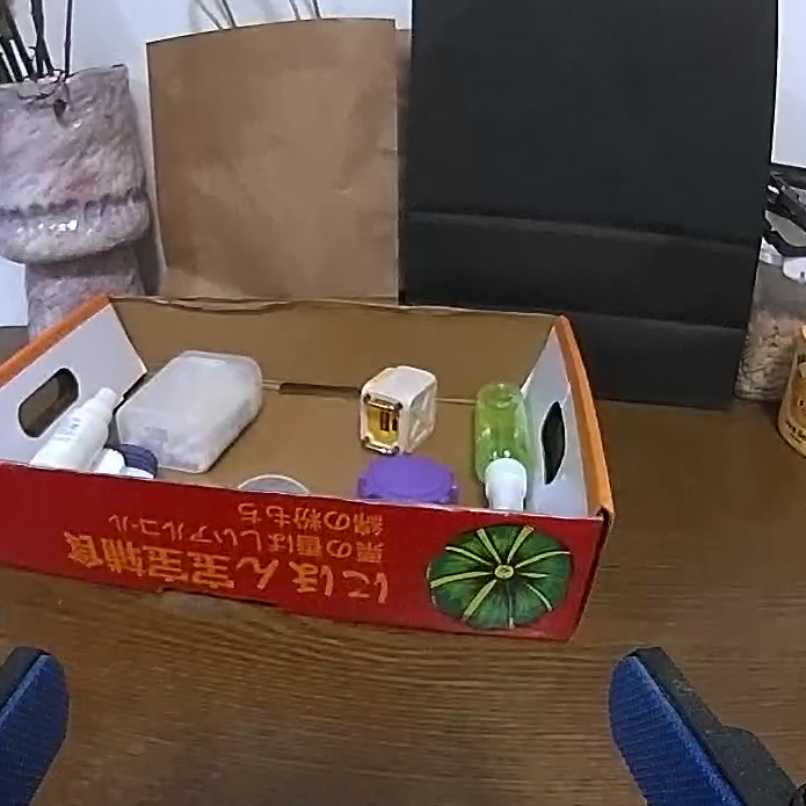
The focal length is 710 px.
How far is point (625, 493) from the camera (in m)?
0.391
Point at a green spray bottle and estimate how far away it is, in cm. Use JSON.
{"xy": [500, 441], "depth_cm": 38.8}
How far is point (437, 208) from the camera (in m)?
0.454
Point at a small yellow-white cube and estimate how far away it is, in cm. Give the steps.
Position in the image: (397, 406)
Endpoints: (360, 409), (436, 409)
Size in the image = 436 - 360 = 76 px
Actual size ≈ 4.7 cm
Distance = focal length × actual size / size in the image = 710 × 4.7 / 76 = 43.9 cm
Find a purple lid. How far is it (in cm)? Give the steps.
Position in the image: (406, 478)
Endpoints: (357, 479), (456, 479)
Size in the image = 456 - 357 = 99 px
Actual size ≈ 5.2 cm
Distance = focal length × actual size / size in the image = 710 × 5.2 / 99 = 37.3 cm
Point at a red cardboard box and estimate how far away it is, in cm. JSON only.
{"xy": [281, 563], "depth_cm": 29.5}
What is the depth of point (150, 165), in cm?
55.2
